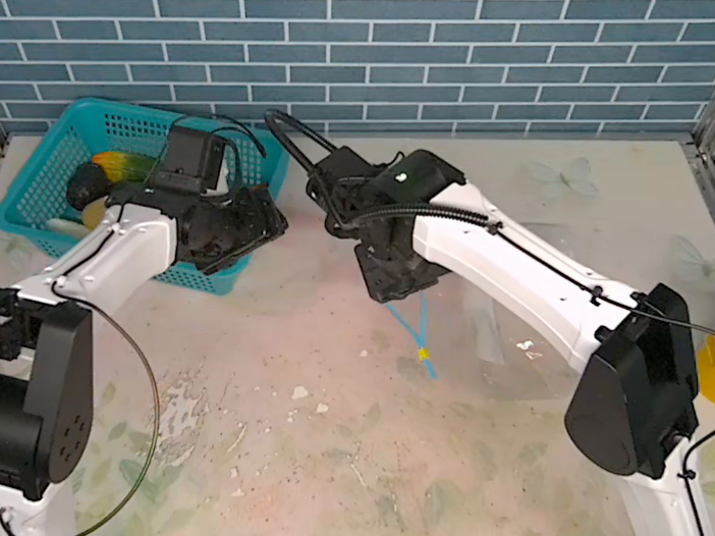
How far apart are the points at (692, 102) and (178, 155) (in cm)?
88.3
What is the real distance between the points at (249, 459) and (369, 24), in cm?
62.5
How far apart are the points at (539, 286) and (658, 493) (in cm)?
18.5
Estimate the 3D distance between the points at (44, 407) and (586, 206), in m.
0.90
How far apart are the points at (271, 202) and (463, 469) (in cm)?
39.1
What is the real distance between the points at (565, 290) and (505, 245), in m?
0.06
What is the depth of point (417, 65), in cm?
115.9
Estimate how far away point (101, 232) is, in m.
0.64
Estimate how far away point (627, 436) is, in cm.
53.8
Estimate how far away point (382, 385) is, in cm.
96.0
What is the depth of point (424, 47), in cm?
113.0
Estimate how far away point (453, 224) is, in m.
0.62
